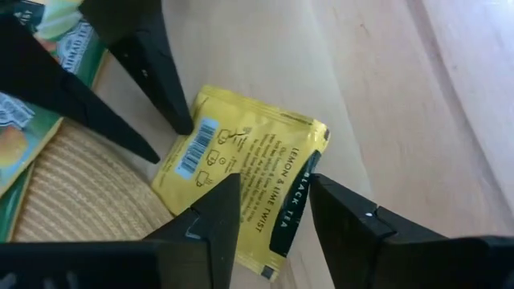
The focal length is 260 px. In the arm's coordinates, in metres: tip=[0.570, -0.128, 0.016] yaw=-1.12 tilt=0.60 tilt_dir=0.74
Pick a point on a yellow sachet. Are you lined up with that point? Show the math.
Yellow sachet: pixel (254, 140)
Going straight down, the gripper lands at: (281, 189)
Offset right in the picture ≈ -0.012 m
Offset up in the picture ≈ 0.023 m
Picture right, in the arm's axes = (cos(yaw), sin(yaw)) = (cos(-1.12), sin(-1.12)) = (0.436, -0.900)
Picture up, in the arm's axes = (-sin(yaw), cos(yaw)) = (0.900, 0.436)
Move = offset right × picture right + offset up × picture up = -0.012 × (0.436, -0.900) + 0.023 × (0.900, 0.436) = (0.015, 0.021) m
New position = tip + move = (0.570, -0.128) + (0.015, 0.021) = (0.585, -0.107) m
Length of the move = √(0.015² + 0.021²) = 0.026 m
Lined up (within 0.02 m)? 0.026 ≥ 0.02, so no
